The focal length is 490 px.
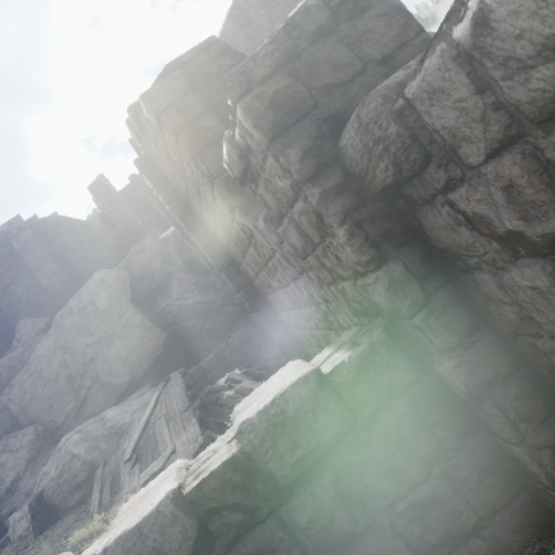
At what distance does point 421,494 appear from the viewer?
324cm

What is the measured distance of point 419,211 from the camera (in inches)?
110

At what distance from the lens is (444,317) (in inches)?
119

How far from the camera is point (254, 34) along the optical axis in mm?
32733

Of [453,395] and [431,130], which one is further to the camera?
[453,395]

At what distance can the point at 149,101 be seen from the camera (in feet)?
24.3

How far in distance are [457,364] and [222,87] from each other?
20.6 ft

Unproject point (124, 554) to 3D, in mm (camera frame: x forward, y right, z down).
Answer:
(2915, -925, 1654)

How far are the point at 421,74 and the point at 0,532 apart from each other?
2248 cm

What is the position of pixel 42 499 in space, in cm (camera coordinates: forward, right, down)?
(1553, -766, 716)

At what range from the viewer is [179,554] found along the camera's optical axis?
9.74 ft

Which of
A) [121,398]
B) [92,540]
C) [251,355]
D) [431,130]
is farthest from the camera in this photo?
[121,398]

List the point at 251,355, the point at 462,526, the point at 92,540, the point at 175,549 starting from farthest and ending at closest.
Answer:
the point at 251,355
the point at 92,540
the point at 462,526
the point at 175,549

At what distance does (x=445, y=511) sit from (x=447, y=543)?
7.7 inches

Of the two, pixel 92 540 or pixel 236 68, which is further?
pixel 92 540

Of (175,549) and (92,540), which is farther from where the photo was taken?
(92,540)

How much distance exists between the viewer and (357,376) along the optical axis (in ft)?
10.7

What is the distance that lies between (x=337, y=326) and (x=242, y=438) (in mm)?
4069

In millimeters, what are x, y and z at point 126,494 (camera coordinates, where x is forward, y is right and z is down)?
(11345, -3574, 5060)

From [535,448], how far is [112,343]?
21.2 metres

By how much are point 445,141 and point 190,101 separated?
611cm

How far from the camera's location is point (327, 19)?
310 cm

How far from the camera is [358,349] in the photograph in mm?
3280
